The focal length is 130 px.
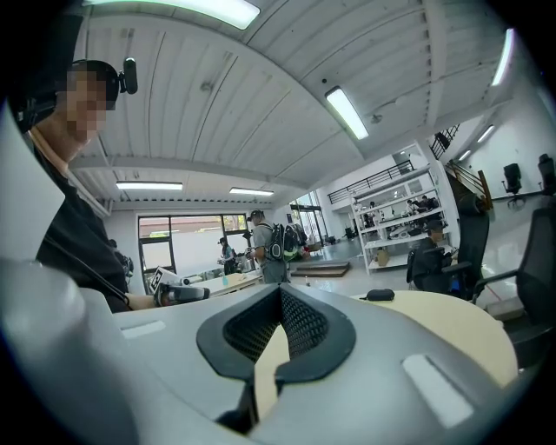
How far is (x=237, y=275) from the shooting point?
2305 millimetres

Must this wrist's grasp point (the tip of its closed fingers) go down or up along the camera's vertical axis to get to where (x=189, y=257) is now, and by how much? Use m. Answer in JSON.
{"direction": "down", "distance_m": 1.140}

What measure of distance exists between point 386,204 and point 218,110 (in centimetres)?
340.2

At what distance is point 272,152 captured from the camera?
8.040 ft

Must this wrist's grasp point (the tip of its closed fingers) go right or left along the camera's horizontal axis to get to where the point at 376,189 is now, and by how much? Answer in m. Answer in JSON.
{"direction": "right", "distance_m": 2.265}

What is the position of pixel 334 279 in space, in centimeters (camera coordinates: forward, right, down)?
(302.5, 143.5, 151.8)

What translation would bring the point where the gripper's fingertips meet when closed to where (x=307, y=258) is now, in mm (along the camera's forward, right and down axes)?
(5258, 1260, 1592)

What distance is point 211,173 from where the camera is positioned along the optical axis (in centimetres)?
230.2

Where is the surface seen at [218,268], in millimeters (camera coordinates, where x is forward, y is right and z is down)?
(4093, -2025, 1644)

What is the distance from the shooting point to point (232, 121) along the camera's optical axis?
5.016 ft

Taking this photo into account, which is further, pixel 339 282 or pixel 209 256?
pixel 209 256

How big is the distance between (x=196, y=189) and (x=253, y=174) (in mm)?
1584

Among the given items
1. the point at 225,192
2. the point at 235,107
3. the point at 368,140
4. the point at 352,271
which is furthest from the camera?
the point at 225,192

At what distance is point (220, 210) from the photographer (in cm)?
435.4

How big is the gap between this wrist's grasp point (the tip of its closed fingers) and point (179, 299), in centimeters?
25.4

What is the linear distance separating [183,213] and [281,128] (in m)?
3.701

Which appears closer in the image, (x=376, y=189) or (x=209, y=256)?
(x=376, y=189)

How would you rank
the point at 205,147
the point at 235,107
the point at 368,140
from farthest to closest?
the point at 368,140, the point at 205,147, the point at 235,107

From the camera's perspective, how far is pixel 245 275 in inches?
89.04

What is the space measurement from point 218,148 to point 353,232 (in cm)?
698.1

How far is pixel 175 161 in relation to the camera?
1.862 m

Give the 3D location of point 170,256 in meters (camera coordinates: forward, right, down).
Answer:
(3.210, -3.205, 1.110)

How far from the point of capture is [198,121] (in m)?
1.357

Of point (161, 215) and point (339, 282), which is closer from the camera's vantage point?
point (339, 282)

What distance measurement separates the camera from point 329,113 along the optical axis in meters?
1.459

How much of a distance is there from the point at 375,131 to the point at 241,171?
9.993ft

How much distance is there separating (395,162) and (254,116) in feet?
30.915
